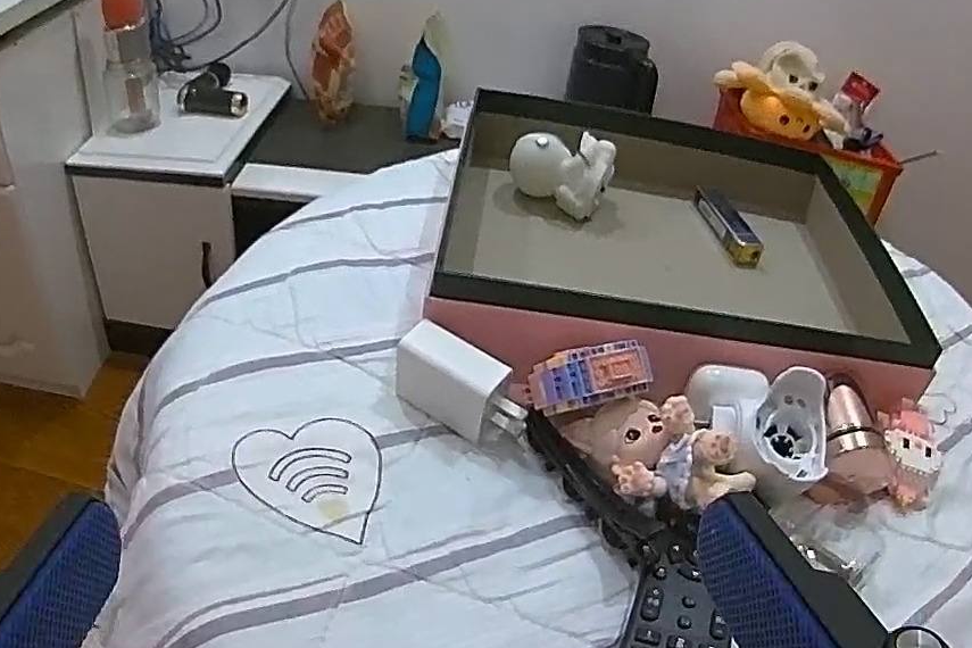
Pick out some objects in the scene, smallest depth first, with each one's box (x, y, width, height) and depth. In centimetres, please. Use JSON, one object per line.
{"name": "pink toy figurine", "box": [565, 396, 190, 112], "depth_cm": 27.9}
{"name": "rose gold cylinder", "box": [825, 379, 59, 78], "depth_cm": 28.2}
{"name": "pink toy figurine", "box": [880, 400, 61, 109], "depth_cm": 28.9}
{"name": "white power adapter", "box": [396, 319, 129, 124], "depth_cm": 30.7}
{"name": "shallow rectangular box", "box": [426, 90, 513, 318], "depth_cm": 32.0}
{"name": "white bear figurine", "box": [509, 132, 107, 90], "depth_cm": 45.5}
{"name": "black electric kettle", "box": [565, 25, 93, 88], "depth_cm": 110.0}

